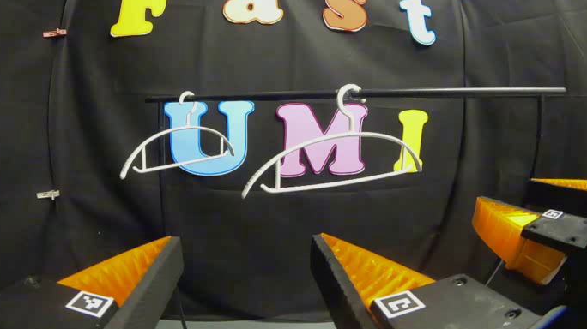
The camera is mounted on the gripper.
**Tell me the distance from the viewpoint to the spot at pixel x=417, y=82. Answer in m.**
1.098 meters.

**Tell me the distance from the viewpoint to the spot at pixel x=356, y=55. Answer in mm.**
Looks like 1035 millimeters.

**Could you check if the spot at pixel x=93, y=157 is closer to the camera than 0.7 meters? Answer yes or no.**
No.

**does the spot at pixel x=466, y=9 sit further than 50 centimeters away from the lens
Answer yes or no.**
Yes.

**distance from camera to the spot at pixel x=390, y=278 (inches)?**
Maybe 4.2 inches.

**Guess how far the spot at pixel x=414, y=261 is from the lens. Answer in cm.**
It's roughly 130.2 centimeters from the lens.

